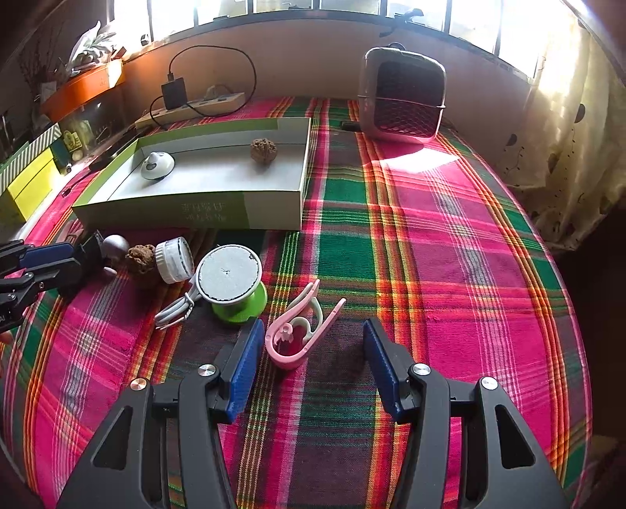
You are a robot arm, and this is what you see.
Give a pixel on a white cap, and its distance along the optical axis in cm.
[174, 259], 13cm
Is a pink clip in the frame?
Yep
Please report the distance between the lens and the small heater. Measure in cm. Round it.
23
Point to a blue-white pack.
Not in the image
